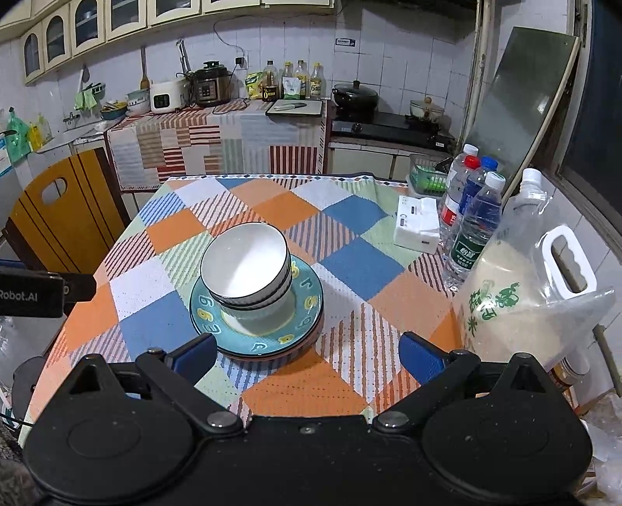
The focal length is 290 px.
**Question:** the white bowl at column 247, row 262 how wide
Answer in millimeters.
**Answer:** Somewhere near 117 mm.

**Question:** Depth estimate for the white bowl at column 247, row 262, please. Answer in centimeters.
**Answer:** It's roughly 37.0 cm from the lens.

